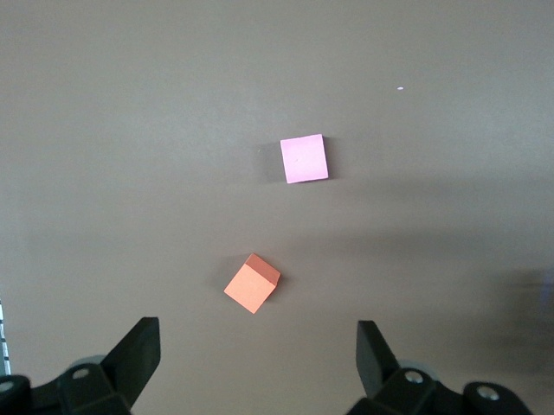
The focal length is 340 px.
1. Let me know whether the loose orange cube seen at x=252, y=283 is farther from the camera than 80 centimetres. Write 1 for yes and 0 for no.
0
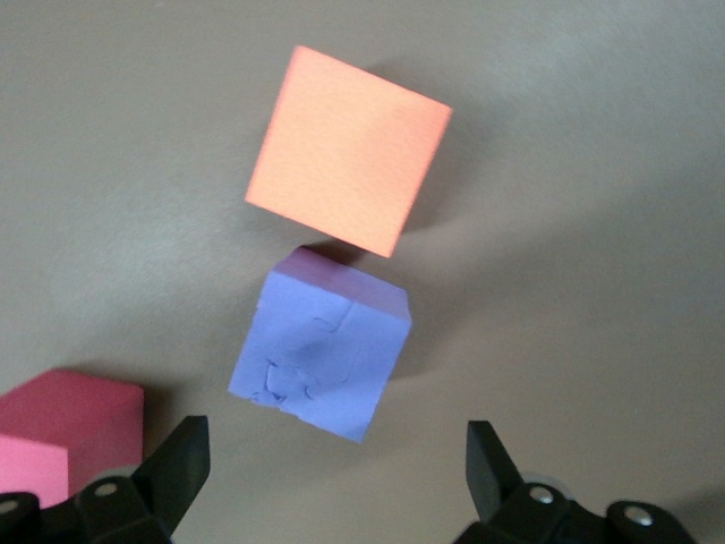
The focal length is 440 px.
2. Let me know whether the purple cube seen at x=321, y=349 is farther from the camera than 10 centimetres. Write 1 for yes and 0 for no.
1
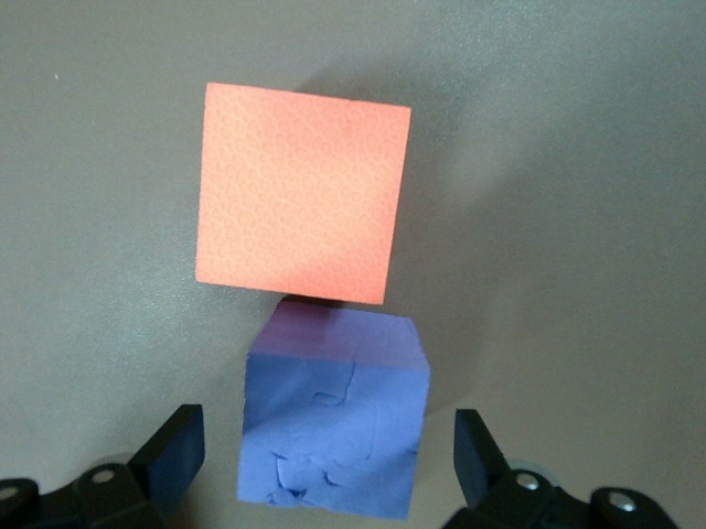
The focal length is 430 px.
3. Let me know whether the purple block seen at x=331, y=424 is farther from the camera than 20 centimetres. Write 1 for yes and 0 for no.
0
